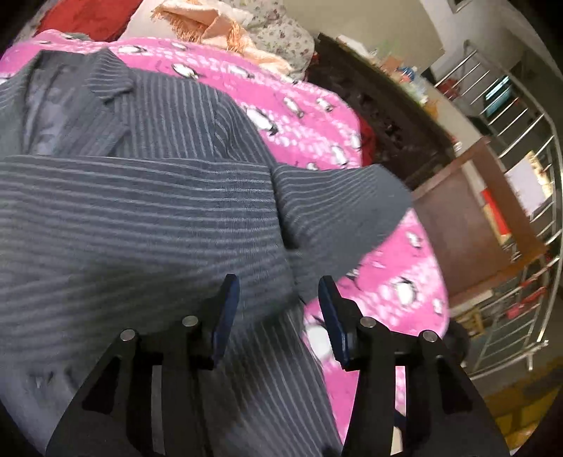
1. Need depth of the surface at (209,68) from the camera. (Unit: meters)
Around 0.250m.
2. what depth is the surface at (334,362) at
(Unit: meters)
The camera is 0.189m from the surface at (334,362).
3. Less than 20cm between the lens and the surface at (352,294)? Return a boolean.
False
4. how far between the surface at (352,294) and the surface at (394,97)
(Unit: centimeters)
They're about 80.4cm apart.
